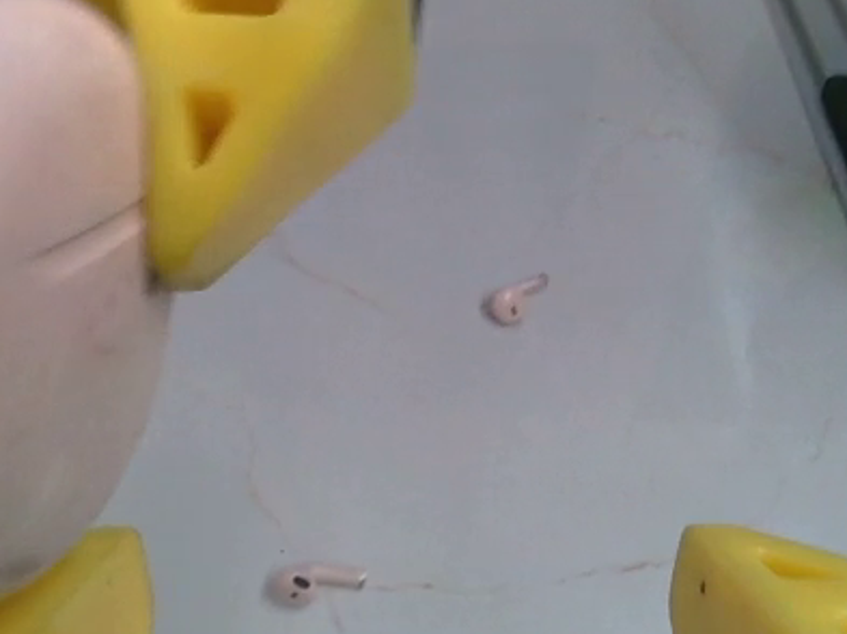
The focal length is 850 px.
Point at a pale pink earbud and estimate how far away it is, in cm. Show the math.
Location: (294, 585)
Edge pixels: (268, 585), (363, 585)
Size in the image = 363 - 268 = 95 px
Physical size ≈ 3.5 cm
Distance = focal length · physical size / size in the image = 850 · 3.5 / 95 = 31.3 cm
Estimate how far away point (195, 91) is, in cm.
7.3
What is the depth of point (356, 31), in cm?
7.3
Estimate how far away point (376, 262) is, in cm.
40.6
